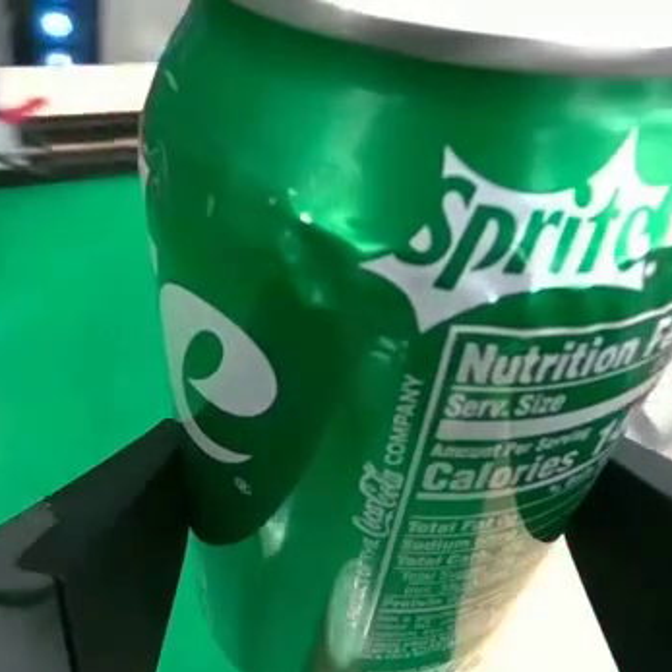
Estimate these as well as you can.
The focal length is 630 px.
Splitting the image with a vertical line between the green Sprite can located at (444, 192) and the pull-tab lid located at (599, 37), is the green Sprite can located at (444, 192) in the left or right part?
left
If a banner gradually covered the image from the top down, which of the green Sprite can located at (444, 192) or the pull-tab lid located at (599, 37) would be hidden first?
the pull-tab lid
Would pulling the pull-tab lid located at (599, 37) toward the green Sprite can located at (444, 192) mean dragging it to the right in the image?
no
